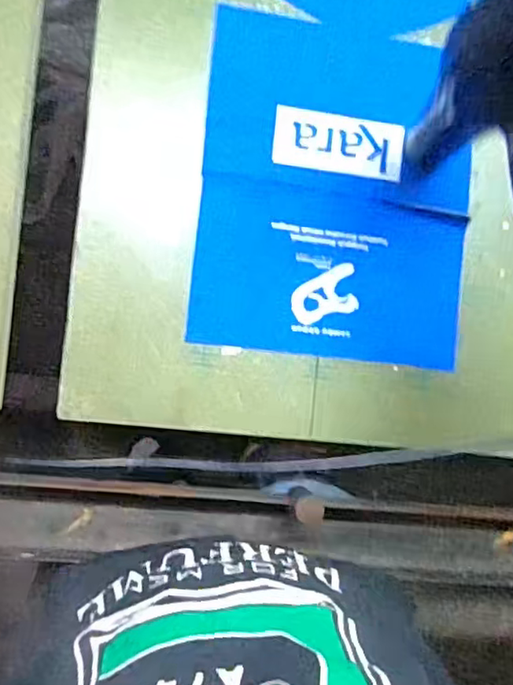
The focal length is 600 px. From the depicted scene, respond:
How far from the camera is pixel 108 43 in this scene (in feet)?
1.747

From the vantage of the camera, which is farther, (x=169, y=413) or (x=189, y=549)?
(x=169, y=413)

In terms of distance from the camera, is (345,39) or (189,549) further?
(345,39)

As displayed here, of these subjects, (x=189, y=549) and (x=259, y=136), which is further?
(x=259, y=136)

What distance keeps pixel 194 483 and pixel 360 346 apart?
197 mm

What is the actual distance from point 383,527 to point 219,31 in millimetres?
479

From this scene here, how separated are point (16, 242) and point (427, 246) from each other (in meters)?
0.372

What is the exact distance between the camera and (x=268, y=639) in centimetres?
30.5

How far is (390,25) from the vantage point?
1.869ft

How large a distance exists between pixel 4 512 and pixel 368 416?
331 millimetres

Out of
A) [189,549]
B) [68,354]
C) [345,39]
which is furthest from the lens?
[345,39]

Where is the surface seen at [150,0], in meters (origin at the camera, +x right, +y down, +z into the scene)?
(-0.092, -0.297, 0.541)

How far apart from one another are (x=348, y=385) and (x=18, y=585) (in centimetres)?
33.5

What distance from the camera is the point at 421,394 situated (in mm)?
565

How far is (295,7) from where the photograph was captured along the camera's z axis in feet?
1.848

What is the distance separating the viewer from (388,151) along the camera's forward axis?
564 millimetres

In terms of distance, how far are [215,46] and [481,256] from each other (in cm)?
31.1

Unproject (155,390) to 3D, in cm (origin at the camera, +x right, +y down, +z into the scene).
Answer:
(-9.0, 4.4, 53.1)

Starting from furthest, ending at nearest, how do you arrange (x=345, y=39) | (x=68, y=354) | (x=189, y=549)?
(x=345, y=39)
(x=68, y=354)
(x=189, y=549)

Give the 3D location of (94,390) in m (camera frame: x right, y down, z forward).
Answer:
(-0.140, 0.043, 0.520)

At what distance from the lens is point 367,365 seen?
1.834ft

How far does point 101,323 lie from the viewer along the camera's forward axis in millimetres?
519

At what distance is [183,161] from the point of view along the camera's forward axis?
0.540 meters
